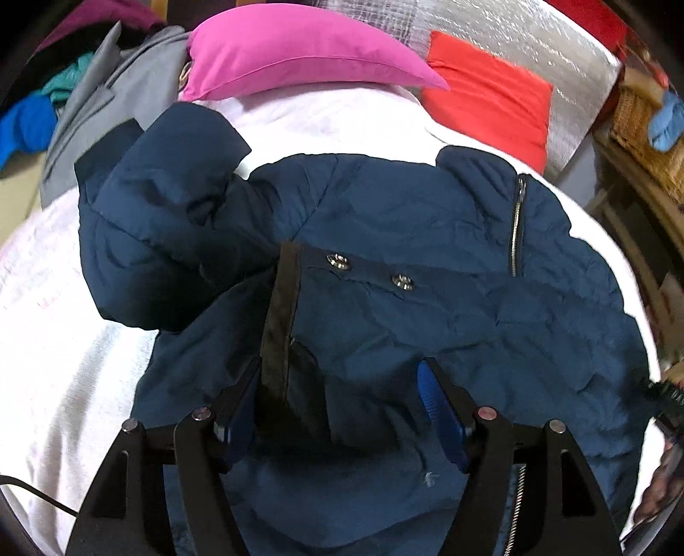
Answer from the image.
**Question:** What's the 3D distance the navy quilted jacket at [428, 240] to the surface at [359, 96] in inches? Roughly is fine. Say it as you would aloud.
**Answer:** twelve inches

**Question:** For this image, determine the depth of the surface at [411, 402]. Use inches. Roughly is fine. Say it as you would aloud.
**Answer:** five inches

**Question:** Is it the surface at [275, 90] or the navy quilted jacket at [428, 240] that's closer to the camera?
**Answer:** the navy quilted jacket at [428, 240]

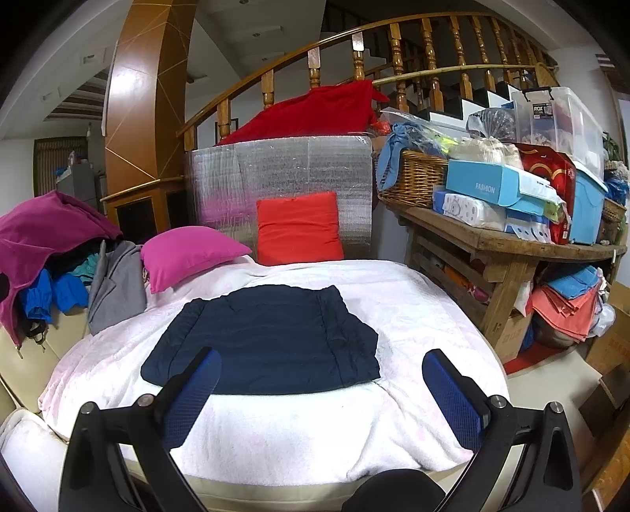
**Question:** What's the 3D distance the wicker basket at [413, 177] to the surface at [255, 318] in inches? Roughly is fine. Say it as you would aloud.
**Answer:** twenty-nine inches

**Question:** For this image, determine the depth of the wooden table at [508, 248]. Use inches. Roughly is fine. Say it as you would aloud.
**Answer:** twenty inches

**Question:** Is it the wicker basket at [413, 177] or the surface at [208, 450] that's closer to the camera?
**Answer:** the surface at [208, 450]

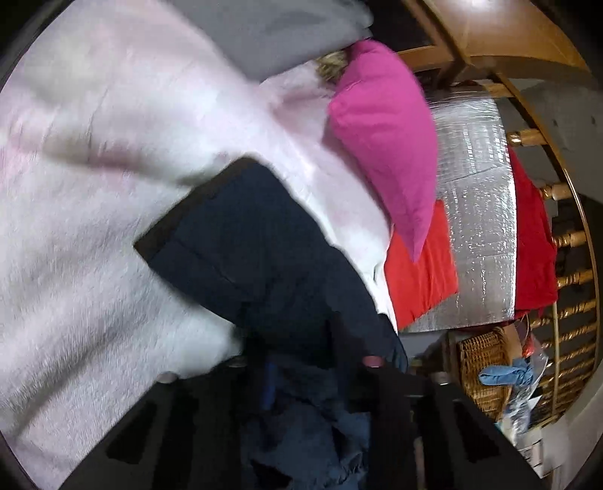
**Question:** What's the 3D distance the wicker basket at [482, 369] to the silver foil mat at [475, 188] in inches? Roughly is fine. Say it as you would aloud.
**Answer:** twenty-six inches

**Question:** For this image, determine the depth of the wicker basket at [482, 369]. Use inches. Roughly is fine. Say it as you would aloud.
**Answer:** twenty-two inches

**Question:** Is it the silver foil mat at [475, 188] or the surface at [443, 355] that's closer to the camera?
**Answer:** the silver foil mat at [475, 188]

